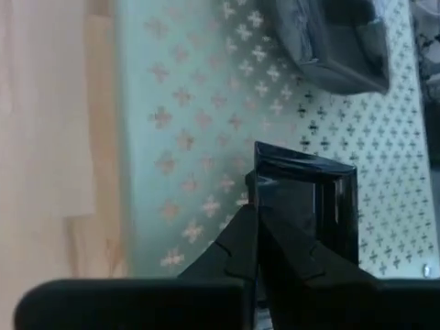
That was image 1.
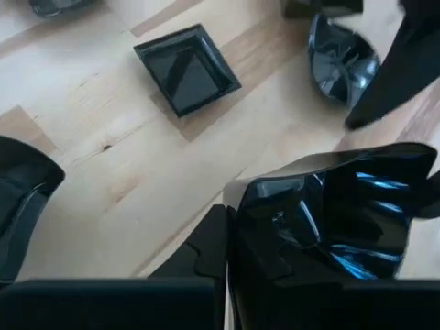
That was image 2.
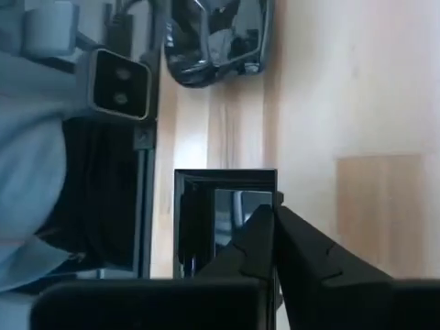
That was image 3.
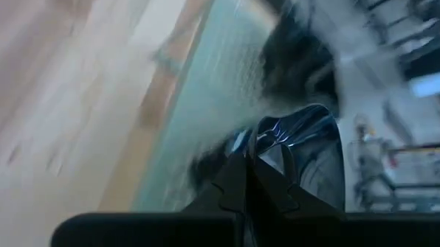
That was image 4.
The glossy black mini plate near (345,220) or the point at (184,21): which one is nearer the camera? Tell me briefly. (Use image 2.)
It's the glossy black mini plate near (345,220).
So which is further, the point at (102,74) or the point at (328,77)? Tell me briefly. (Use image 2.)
The point at (328,77) is more distant.
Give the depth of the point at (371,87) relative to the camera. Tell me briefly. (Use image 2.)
Somewhere near 0.102 m.
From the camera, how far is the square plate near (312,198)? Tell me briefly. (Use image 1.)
Roughly 0.129 m.
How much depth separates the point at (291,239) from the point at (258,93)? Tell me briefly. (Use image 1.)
The point at (258,93) is 0.051 m farther back.
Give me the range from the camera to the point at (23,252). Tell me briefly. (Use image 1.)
Looks like 0.187 m.
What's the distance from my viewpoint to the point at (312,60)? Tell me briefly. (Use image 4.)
0.232 m from the camera.
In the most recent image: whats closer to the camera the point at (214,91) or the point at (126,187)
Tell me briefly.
Closer: the point at (214,91)
